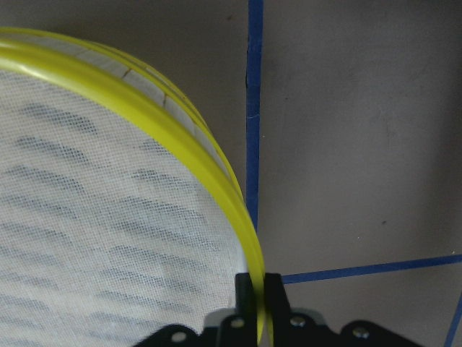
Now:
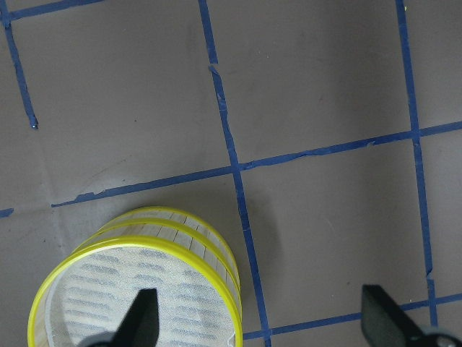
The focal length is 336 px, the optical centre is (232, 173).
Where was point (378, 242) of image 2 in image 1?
[444, 167]
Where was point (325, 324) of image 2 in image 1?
[336, 277]
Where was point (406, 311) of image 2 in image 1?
[442, 265]
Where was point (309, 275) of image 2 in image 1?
[334, 205]
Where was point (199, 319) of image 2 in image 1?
[161, 271]
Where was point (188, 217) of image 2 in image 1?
[151, 71]
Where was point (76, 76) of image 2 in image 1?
out of view
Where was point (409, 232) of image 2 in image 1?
out of view
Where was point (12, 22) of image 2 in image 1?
out of view
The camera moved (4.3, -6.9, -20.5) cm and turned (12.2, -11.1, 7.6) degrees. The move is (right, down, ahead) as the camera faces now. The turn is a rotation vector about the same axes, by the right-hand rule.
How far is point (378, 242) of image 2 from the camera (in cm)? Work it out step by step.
Same point in image 1: (444, 167)
Lens distortion: small
Without the rotation = (444, 167) rotated by (-12.2, 11.1, -7.6) degrees = (554, 206)
Parallax in x = 554 - 378 = 176 px
Pixels from centre = 554 - 232 = 322 px
Depth = (focal length · move right - pixels from centre · move ahead) / parallax = (336 · 4.3 - 322 · (-20.5)) / 176 = (1444.8 - (-6601)) / 176 = 8045.8 / 176 = 45.7 cm
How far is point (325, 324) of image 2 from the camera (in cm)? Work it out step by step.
Same point in image 1: (336, 277)
Lens distortion: small
Without the rotation = (336, 277) rotated by (-12.2, 11.1, -7.6) degrees = (449, 354)
Parallax in x = 449 - 325 = 124 px
Pixels from centre = 449 - 232 = 217 px
Depth = (focal length · move right - pixels from centre · move ahead) / parallax = (336 · 4.3 - 217 · (-20.5)) / 124 = (1444.8 - (-4448.5)) / 124 = 5893.3 / 124 = 47.5 cm
